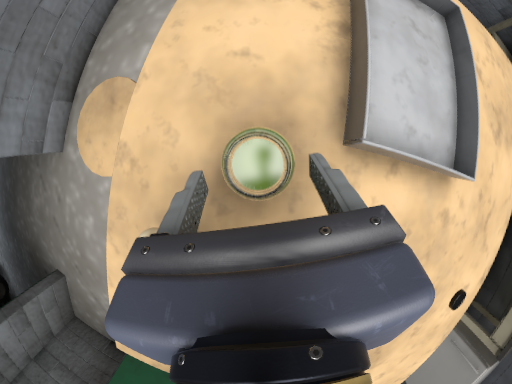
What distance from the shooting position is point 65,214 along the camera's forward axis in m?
1.060

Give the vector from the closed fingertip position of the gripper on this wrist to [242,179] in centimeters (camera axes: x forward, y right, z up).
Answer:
(0.3, -1.1, -0.6)

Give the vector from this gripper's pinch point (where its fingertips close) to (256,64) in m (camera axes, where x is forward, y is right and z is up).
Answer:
(0.037, 0.000, 0.127)

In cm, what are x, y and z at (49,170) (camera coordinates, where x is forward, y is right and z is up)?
(100.7, -157.7, 16.4)

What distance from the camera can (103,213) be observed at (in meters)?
1.039

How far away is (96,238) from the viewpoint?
107.6 centimetres

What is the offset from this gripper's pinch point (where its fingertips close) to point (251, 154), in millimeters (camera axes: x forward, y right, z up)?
(-1, -4, 14)

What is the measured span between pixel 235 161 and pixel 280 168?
0.120 feet

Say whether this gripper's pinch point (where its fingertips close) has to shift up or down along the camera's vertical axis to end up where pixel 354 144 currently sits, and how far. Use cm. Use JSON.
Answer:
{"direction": "up", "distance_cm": 3.1}

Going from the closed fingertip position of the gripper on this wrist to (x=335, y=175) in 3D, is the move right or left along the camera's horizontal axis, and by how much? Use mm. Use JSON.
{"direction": "right", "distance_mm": 49}

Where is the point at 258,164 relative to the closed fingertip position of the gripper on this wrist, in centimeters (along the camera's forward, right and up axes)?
(0.1, 0.1, 0.6)

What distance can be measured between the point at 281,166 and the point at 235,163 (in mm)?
37

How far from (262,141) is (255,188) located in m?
0.038

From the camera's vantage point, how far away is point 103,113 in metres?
0.488

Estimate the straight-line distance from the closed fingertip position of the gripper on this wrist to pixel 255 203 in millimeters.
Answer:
71

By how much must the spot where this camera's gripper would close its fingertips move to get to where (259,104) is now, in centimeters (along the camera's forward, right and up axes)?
(4.6, 0.3, 7.9)

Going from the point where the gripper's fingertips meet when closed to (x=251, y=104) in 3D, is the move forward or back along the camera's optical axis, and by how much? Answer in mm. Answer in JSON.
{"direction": "forward", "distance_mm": 46}

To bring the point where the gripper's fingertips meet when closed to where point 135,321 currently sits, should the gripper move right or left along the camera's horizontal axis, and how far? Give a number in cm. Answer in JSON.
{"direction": "left", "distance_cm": 3.8}

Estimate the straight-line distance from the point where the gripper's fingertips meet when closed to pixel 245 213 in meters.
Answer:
0.080

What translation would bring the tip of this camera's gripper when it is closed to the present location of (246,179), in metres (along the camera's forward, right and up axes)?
(0.003, -0.008, -0.006)
